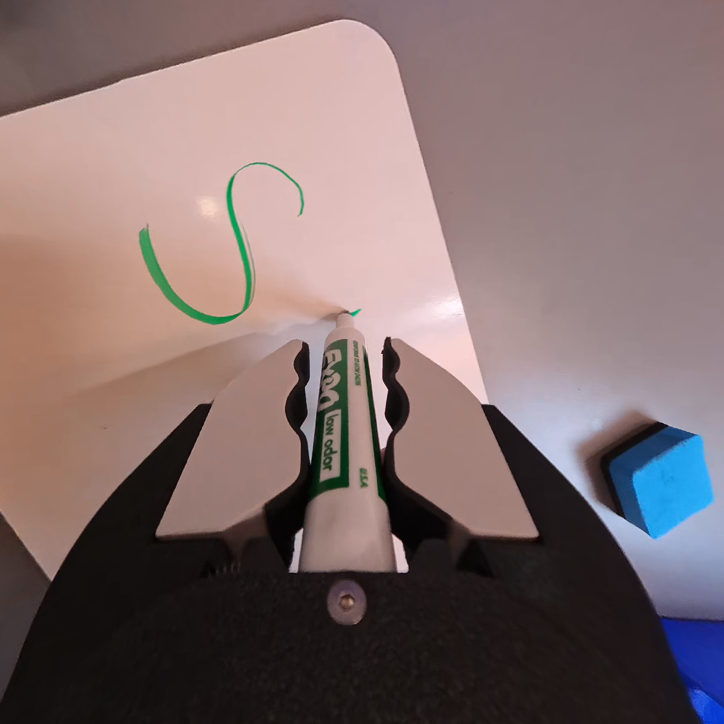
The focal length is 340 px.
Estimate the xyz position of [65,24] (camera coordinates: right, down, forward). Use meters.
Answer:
(-0.109, -0.123, 0.120)

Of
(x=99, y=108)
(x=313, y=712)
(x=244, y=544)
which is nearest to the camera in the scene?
(x=313, y=712)

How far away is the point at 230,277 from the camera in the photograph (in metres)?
0.15

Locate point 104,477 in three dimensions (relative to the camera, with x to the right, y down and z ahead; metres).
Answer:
(-0.118, 0.053, 0.148)

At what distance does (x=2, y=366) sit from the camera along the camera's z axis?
0.13 meters

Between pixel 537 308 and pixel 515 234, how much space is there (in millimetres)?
41

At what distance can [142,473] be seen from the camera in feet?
0.23

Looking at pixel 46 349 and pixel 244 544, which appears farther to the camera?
pixel 46 349

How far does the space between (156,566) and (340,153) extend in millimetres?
158

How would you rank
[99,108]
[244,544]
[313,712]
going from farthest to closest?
1. [99,108]
2. [244,544]
3. [313,712]

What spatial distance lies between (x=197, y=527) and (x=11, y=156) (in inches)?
6.28

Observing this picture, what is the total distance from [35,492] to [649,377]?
0.33 metres

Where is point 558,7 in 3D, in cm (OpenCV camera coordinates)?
(8.9, -16.2, 16.1)

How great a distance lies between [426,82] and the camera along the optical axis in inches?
6.02

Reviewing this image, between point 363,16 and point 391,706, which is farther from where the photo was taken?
point 363,16

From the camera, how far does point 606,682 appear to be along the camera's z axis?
43 millimetres

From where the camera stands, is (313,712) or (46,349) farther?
(46,349)

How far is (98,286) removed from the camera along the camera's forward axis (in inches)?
5.32

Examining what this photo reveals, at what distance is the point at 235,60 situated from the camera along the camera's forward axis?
134 mm

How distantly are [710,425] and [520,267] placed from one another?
176mm

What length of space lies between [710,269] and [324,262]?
0.23 metres

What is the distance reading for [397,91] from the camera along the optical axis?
150mm

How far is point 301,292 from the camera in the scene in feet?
0.51
